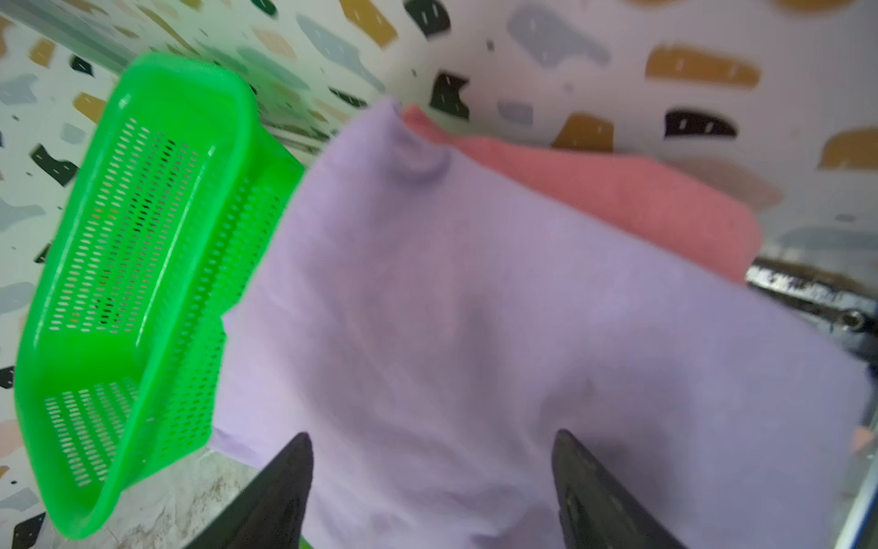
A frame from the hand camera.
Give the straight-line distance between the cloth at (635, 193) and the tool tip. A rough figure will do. Around 5 in, I'd say.
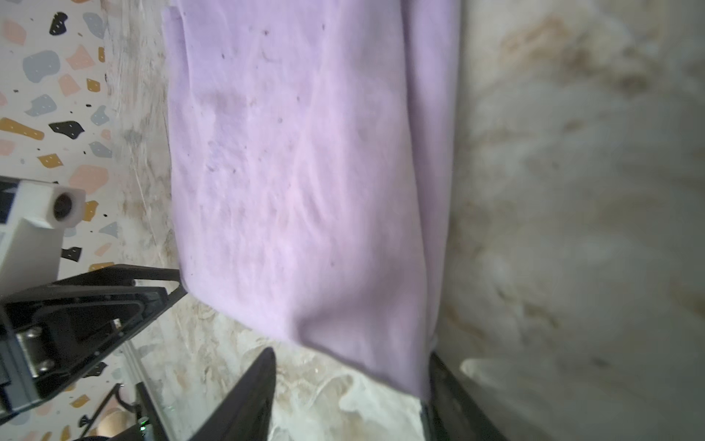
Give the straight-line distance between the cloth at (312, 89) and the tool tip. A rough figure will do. Around 4 in, I'd say.
